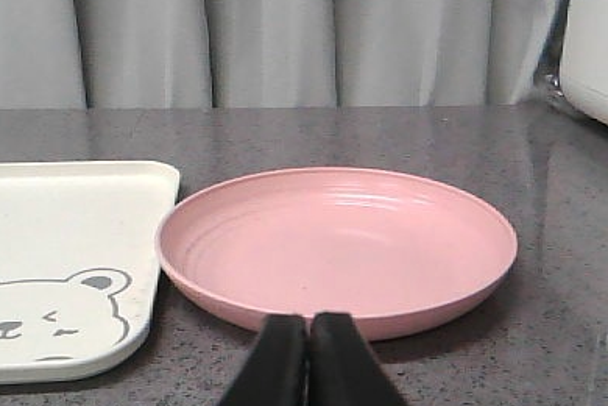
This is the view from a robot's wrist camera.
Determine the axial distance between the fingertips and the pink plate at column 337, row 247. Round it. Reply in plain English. Measured along the approach axis, the fingertips are short of the pink plate at column 337, row 247 by 12 inches.
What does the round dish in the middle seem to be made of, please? It seems to be made of plastic.
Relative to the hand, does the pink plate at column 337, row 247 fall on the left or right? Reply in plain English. In the photo, the pink plate at column 337, row 247 is found to the right of the gripper.
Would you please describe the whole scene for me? A round pink plate sits empty on a dark, speckled countertop, with a cream tray partly in view to its left. Pale grey curtain-like folds hang in the background, and part of a white object shows at the upper right. The dark tips of a gripper appear at the bottom edge.
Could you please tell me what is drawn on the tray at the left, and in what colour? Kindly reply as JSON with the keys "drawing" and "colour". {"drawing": "a winking bear face", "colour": "grey"}
